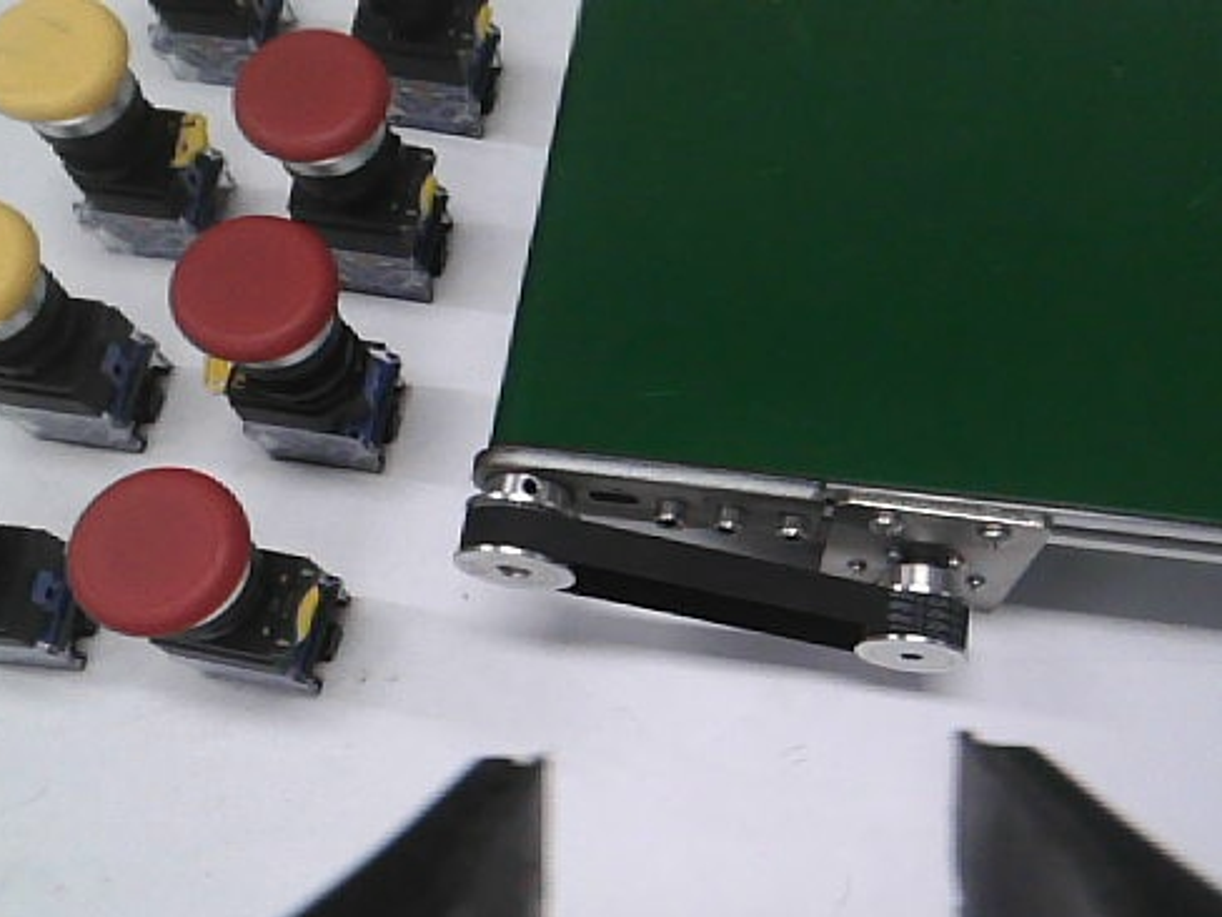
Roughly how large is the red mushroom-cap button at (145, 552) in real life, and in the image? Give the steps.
Physical span ≈ 3.8 cm
Endpoints: (68, 552), (251, 552)
Apparent span = 251 − 68 = 183 px
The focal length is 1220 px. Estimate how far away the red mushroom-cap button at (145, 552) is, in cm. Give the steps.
Depth = focal length × physical span / apparent span = 1220 × 3.8 / 183 = 25.3 cm
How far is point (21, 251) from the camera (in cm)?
29.2
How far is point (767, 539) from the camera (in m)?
0.295
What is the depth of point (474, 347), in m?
0.366
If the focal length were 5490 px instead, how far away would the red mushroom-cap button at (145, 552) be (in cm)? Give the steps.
Depth = focal length × physical span / apparent span = 5490 × 3.8 / 183 = 114.0 cm
